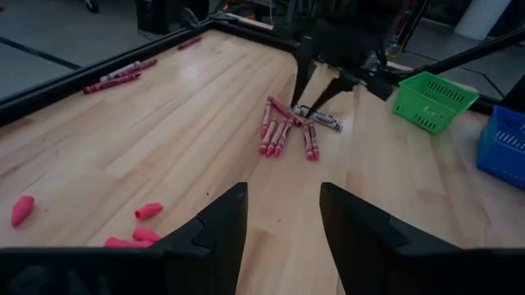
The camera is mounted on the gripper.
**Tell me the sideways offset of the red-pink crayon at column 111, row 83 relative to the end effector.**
left by 23.7 cm

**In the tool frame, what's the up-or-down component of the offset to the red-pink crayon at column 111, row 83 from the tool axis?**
up by 1.5 cm

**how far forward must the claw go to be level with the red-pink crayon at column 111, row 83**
30.4 cm

